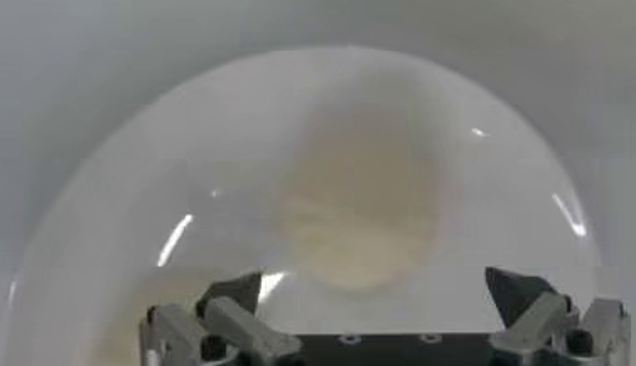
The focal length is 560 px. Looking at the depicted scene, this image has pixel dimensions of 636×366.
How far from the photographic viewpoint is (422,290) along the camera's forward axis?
0.308 metres

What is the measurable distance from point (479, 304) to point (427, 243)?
48 millimetres

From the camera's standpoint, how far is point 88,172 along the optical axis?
25.9 centimetres

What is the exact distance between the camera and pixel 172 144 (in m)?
0.269

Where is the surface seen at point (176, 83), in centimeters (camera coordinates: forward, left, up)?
(27.7, 6.9, 4.9)

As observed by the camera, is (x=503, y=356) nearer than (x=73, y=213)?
Yes

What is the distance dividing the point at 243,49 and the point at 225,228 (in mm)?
90

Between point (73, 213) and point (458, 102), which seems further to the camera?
point (458, 102)

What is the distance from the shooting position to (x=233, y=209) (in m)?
0.283

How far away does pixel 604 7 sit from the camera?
323mm

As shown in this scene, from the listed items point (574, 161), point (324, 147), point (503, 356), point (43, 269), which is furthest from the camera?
point (574, 161)

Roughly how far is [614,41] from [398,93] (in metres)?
0.151

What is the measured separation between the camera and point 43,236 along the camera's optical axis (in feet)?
0.837

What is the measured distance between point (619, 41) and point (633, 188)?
0.091 meters

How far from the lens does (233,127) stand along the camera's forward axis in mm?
276

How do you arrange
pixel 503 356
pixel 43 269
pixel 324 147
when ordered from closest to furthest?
pixel 503 356 < pixel 43 269 < pixel 324 147

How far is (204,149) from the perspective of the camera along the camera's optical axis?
0.275 meters

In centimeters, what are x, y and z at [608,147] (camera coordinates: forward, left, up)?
(33.1, -17.8, 2.2)

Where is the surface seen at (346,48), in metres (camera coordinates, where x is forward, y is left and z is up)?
(0.274, -0.015, 0.067)

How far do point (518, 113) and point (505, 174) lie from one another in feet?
0.136

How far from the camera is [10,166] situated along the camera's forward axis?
26.5 centimetres

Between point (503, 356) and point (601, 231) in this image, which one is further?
point (601, 231)

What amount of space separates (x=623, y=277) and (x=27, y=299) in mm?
329
